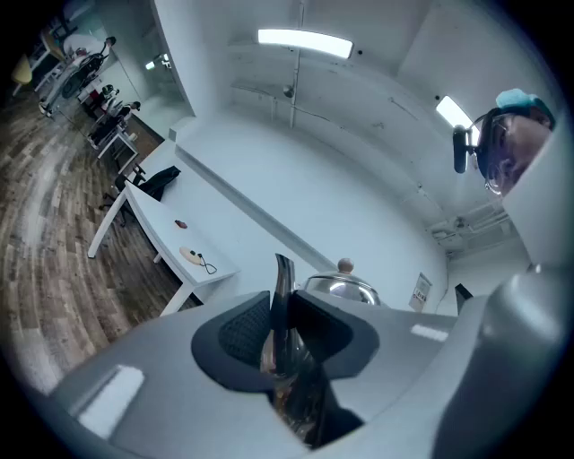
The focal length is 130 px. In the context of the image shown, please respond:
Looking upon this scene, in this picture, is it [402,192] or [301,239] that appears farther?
[402,192]

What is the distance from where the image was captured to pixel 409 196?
5.449 ft

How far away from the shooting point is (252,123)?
215.7 cm

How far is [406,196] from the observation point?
1715mm

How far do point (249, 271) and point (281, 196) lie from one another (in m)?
1.002

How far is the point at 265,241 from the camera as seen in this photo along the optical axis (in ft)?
5.469

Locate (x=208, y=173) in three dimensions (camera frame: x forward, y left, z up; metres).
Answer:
(1.933, 1.234, 0.894)

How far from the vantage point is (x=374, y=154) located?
167.3 centimetres

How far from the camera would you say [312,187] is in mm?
1763

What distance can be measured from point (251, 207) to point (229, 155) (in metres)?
0.965

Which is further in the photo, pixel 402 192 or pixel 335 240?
pixel 402 192

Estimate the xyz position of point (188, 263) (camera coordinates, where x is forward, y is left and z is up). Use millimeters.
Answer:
(636, 523, -189)

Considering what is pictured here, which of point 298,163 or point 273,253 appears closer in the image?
point 273,253

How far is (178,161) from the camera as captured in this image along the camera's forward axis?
6.651 ft

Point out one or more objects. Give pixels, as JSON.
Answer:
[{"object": "thin metal spout", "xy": [283, 296]}]

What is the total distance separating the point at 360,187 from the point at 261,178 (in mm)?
1456

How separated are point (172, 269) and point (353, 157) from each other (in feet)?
8.536

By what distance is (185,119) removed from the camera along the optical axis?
6.392 ft
